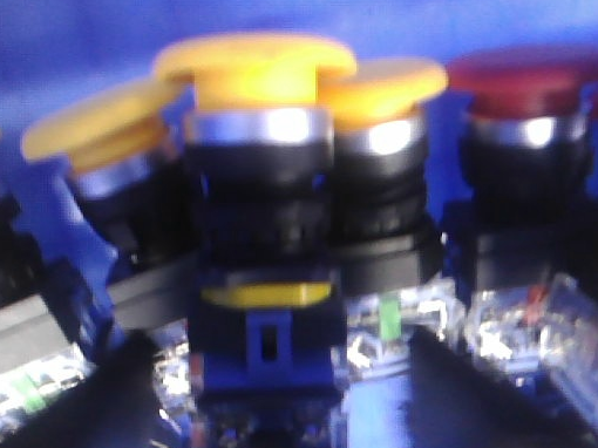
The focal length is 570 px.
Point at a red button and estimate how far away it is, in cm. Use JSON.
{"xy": [515, 82], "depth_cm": 12.6}
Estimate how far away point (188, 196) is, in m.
0.132
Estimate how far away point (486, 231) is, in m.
0.139
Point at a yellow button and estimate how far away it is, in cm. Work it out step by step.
Location: (116, 124)
Endpoints: (26, 156), (162, 108)
Span in pixels = √((162 - 26)² + (156 - 108)²) = 144 px
Real span ≈ 3.0 cm
Depth = focal length · real span / span in pixels = 570 · 3.0 / 144 = 11.9 cm
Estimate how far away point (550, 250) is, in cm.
13.9
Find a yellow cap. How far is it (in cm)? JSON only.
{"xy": [239, 70], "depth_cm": 9.9}
